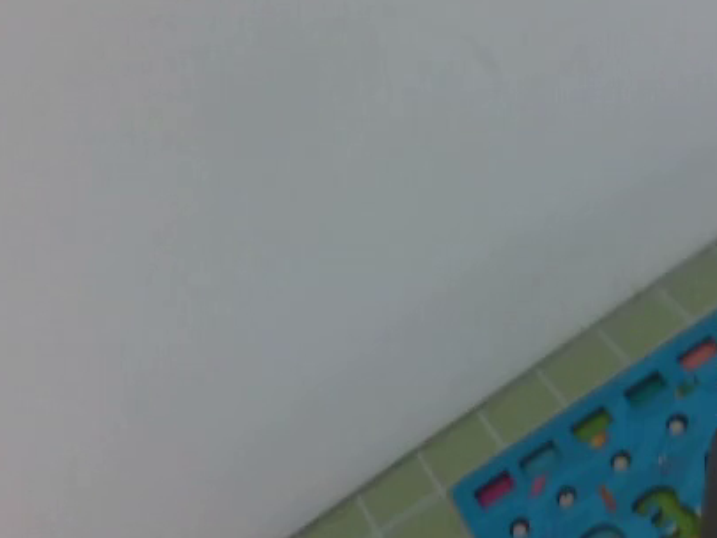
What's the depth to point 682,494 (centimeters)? 60.5 cm
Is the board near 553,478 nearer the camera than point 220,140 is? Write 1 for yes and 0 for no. 0
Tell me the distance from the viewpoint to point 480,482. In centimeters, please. 67.0 cm
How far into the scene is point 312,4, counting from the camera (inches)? 20.0 in
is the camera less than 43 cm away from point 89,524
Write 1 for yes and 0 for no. 0
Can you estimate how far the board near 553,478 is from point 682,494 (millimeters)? 77 mm
